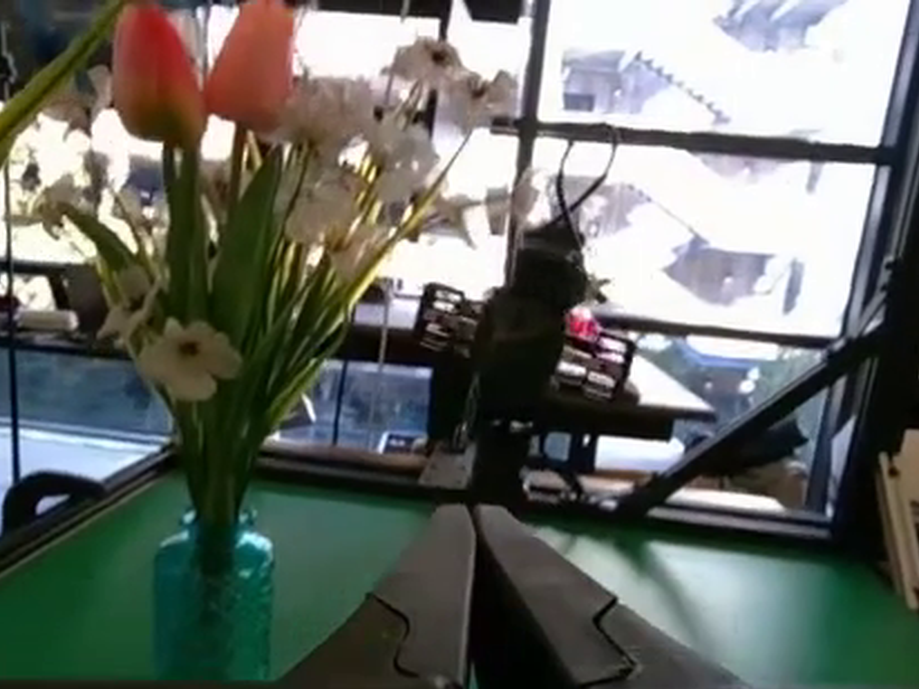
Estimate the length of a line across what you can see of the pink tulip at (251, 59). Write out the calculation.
Actual size ≈ 2.6 cm
Opposite edges: (222, 49), (291, 73)
Size in pixels = √((291 - 222)² + (73 - 49)²) = 73 px
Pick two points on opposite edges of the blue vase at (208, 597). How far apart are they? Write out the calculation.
Actual size ≈ 5.3 cm
Opposite edges: (155, 597), (271, 597)
Size in pixels = 271 - 155 = 116 px
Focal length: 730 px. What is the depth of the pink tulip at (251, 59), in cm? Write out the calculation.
Depth = focal length · actual size / size in pixels = 730 · 2.6 / 73 = 26.0 cm
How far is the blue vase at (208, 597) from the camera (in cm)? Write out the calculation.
Depth = focal length · actual size / size in pixels = 730 · 5.3 / 116 = 33.4 cm
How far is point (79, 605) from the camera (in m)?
0.51
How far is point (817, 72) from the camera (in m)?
3.02
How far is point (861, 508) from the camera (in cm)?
72.6
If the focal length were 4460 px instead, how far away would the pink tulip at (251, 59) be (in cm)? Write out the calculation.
Depth = focal length · actual size / size in pixels = 4460 · 2.6 / 73 = 158.8 cm
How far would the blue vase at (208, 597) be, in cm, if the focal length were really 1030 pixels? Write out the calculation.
Depth = focal length · actual size / size in pixels = 1030 · 5.3 / 116 = 47.1 cm
